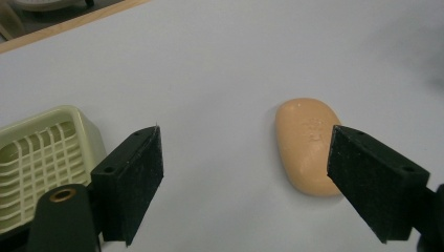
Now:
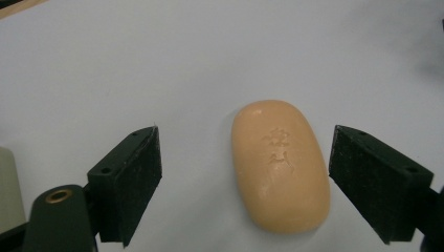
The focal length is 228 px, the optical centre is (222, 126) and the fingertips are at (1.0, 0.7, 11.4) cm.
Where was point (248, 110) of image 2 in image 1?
[289, 104]
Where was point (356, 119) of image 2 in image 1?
[374, 118]
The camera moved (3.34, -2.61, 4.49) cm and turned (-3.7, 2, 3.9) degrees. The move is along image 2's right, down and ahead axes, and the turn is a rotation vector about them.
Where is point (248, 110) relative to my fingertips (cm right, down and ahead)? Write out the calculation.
Match in image 1: (289, 104)
Lens distortion: small
Corrected for the turn = (289, 104) rotated by (3.7, -2, -3.9) degrees = (279, 85)
Shift in x = 279 - 248 = 31 px
Pixels from centre = 279 - 222 = 57 px
Depth = (focal length * move right - pixels from centre * move ahead) / shift = (228 * 3.34 - 57 * 4.49) / 31 = (761.52 - 255.93) / 31 = 505.59 / 31 = 16.3 cm
Right of the camera = (x - centre x) * depth / focal length = (248 - 222) * 16.3 / 228 = 1.9 cm
Down from the camera = (y - centre y) * depth / focal length = (110 - 126) * 16.3 / 228 = -1.1 cm
From the fingertips = (right, down, depth) - fingertips = (1.9, -1.1, 16.3) - (1.0, 0.7, 11.4) = (0.9, -1.8, 4.9) cm
Would the fingertips close on that exact spot? no
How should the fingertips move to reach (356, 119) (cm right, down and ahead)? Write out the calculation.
Match in image 1: (374, 118)
Lens distortion: small
Corrected for the turn = (374, 118) rotated by (3.7, -2, -3.9) degrees = (362, 94)
Shift in y = 94 - 119 = -25 px
Pixels from centre = 94 - 126 = -32 px
Depth = (focal length * move down - pixels from centre * move ahead) / shift = (228 * (-2.61) - (-32) * 4.49) / (-25) = (-595.08 - (-143.68)) / (-25) = -451.4 / (-25) = 18.1 cm
Right of the camera = (x - centre x) * depth / focal length = (356 - 222) * 18.1 / 228 = 10.6 cm
Down from the camera = (y - centre y) * depth / focal length = (119 - 126) * 18.1 / 228 = -0.6 cm
From the fingertips = (right, down, depth) - fingertips = (10.6, -0.6, 18.1) - (1.0, 0.7, 11.4) = (9.6, -1.3, 6.7) cm
Would the fingertips close on that exact spot? no
